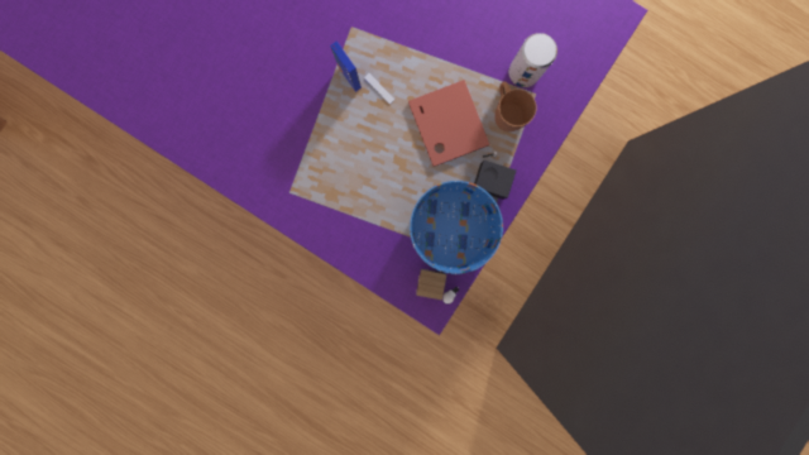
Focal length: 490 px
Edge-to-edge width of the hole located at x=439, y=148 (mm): 23 mm
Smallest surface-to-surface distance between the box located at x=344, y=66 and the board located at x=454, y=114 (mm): 102 mm
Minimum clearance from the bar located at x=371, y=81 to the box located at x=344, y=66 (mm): 17 mm
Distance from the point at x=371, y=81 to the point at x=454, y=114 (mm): 188 mm
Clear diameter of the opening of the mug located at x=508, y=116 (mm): 70 mm
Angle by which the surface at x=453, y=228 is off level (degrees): 0 degrees
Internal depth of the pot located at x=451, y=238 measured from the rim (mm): 104 mm
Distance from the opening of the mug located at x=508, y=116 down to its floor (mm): 73 mm
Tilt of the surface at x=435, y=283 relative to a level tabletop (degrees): 0 degrees
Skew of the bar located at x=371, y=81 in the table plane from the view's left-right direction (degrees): 46 degrees
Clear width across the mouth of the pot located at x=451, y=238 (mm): 169 mm
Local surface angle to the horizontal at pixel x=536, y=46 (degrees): 0 degrees
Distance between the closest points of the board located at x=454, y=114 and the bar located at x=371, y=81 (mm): 29 mm
